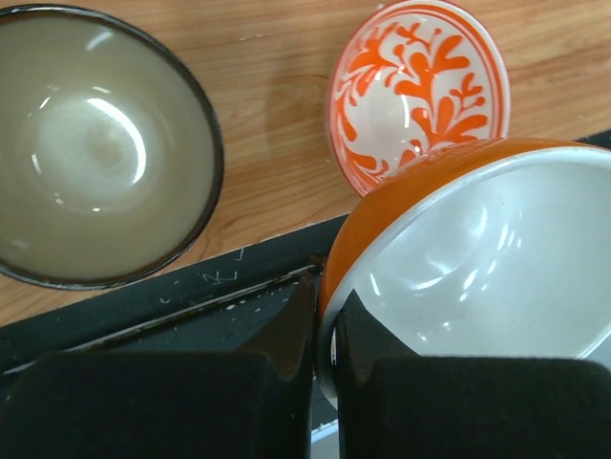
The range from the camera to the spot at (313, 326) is 102 mm.
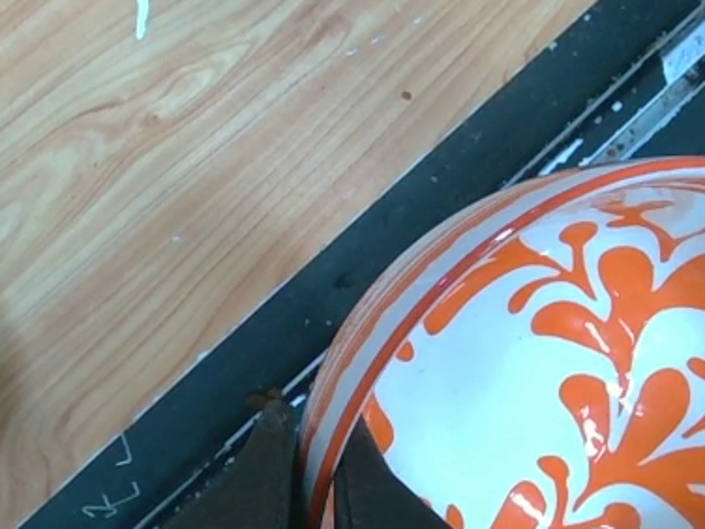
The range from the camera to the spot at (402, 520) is 89 mm.
